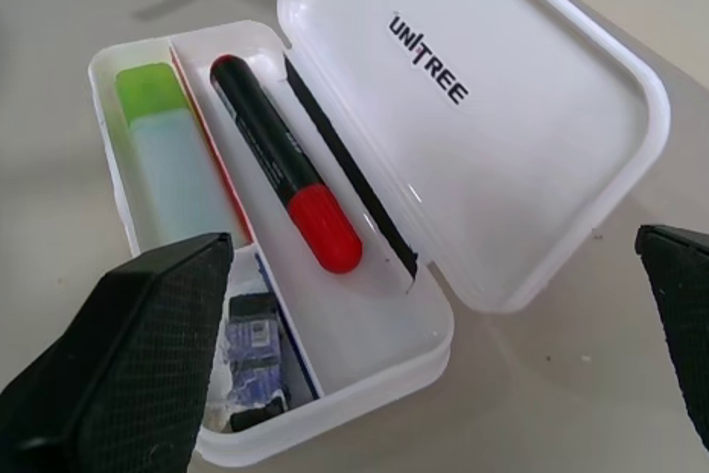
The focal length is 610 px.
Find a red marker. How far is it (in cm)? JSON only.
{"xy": [283, 160], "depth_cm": 25.3}
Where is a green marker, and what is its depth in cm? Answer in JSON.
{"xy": [171, 151], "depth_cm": 25.8}
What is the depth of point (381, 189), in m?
0.256
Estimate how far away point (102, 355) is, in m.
0.062
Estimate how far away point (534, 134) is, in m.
0.193
